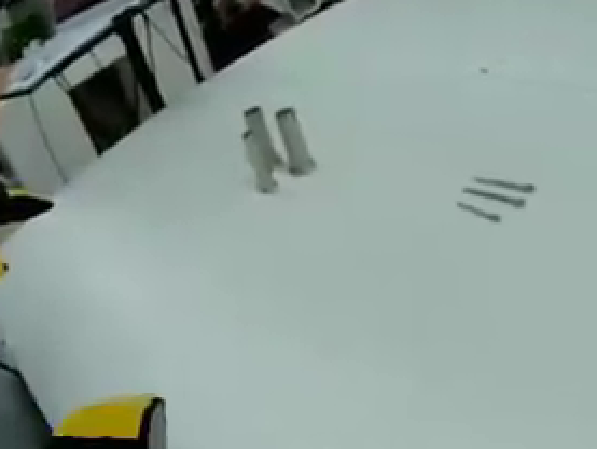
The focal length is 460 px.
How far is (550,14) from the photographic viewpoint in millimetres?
624

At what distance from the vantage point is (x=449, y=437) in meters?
0.21

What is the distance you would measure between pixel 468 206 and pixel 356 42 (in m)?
0.47

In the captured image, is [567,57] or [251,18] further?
[251,18]

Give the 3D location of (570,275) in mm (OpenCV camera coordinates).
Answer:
(172, 35, 255)

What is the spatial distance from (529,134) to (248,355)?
0.31 metres

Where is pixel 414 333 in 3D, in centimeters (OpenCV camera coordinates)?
(6.9, 6.7, 26.7)

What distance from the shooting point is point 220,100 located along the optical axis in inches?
26.35

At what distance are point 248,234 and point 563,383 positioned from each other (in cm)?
27.4

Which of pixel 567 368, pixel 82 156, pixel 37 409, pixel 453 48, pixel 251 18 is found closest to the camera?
pixel 567 368

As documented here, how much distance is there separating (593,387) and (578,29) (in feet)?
1.93

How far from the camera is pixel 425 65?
56.3 cm

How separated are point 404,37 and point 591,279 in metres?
0.54

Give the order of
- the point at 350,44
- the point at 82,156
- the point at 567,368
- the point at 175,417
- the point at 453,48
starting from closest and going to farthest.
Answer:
the point at 567,368
the point at 175,417
the point at 453,48
the point at 350,44
the point at 82,156

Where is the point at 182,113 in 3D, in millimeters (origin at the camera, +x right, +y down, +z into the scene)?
(-185, -167, 678)

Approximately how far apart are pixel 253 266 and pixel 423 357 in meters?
0.16

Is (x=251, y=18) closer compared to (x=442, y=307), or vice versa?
(x=442, y=307)

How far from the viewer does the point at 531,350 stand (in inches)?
9.01

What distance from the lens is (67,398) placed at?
0.31 metres

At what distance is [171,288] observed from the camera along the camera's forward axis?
373 millimetres

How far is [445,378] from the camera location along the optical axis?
23.6cm

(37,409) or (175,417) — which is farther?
(37,409)

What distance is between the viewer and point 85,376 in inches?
12.76
